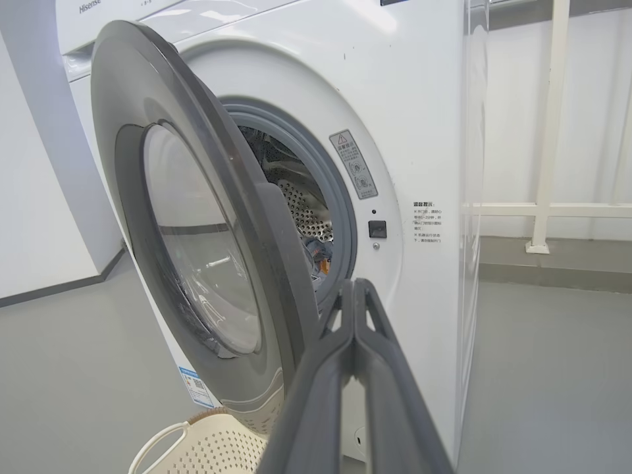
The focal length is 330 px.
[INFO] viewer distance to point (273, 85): 0.362 m.
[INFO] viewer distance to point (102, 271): 1.543 m.
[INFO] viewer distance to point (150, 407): 0.758 m.
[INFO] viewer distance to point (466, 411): 0.589 m.
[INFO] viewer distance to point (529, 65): 0.825 m.
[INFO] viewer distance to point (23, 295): 1.445 m.
